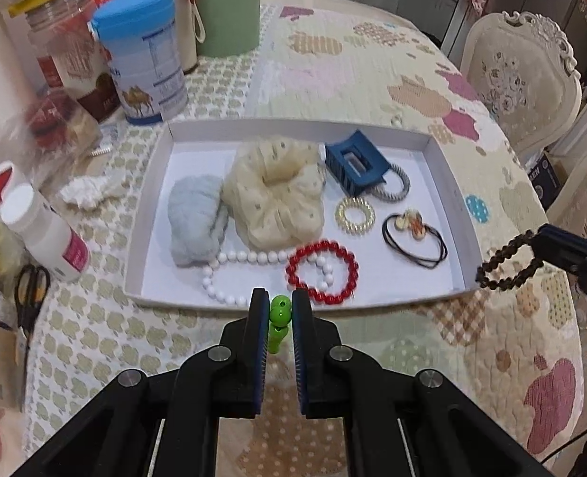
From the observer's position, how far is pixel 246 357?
0.083 metres

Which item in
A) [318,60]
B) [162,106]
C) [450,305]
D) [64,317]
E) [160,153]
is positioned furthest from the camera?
[318,60]

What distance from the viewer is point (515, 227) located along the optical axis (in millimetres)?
320

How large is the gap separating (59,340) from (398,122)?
1.638 feet

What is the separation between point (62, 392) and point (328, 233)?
0.310m

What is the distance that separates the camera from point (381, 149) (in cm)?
34.9

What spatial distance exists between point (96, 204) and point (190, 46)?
279mm

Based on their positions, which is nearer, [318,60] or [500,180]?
[500,180]

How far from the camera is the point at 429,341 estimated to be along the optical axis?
245 mm

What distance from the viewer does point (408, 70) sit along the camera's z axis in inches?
18.61

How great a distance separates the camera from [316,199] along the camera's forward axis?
0.884ft

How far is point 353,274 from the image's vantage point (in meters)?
0.262

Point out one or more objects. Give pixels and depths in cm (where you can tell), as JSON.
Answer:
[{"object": "cream scrunchie", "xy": [276, 192], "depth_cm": 26.7}, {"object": "blue-lidded tin", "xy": [143, 59], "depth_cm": 25.6}, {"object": "green bead bracelet", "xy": [278, 320]}, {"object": "pale blue scrunchie", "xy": [195, 224], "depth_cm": 23.4}, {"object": "dark brown bead bracelet", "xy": [508, 262]}, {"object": "red bead bracelet", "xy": [322, 270]}]

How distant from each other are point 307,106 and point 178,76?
0.183 m

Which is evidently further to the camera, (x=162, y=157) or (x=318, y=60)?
(x=318, y=60)

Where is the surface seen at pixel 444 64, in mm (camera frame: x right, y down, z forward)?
(355, -394, 518)

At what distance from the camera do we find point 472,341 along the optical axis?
0.808ft

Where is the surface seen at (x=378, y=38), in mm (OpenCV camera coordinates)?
(203, -457, 536)
